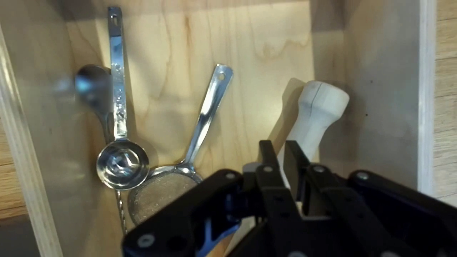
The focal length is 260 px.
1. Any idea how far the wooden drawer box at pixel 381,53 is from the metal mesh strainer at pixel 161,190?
22.3 centimeters.
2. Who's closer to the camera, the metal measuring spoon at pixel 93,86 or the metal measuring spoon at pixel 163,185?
The metal measuring spoon at pixel 93,86.
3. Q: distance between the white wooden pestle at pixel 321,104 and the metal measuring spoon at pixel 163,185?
16.1 centimeters.
